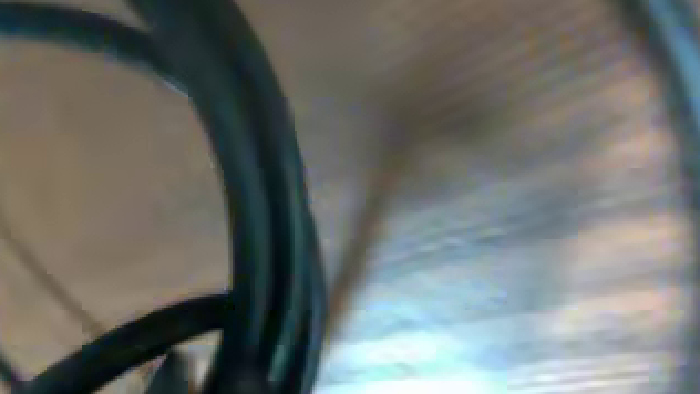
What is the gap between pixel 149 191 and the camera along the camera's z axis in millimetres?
163

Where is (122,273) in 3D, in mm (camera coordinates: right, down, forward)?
(-60, 20, 185)

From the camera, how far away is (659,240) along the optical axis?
0.342 feet

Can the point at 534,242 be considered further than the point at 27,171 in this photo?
No

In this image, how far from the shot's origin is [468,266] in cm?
12.3

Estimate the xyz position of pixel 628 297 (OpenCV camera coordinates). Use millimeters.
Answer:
(38, 14, 111)

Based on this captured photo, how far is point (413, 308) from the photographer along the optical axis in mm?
134

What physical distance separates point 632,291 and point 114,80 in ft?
0.35

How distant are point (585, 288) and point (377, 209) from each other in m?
0.04

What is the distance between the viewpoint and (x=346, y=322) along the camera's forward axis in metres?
0.14

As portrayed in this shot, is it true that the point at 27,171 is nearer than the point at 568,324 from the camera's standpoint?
No

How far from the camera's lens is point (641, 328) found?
0.11 m

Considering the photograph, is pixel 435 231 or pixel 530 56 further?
pixel 435 231

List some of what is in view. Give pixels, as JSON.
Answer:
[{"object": "cables", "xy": [258, 206]}]

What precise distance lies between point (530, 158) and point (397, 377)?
55mm

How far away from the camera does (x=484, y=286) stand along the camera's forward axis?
12.3 centimetres

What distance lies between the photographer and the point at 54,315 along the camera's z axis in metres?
0.22

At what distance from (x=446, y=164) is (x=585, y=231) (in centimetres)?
2.2
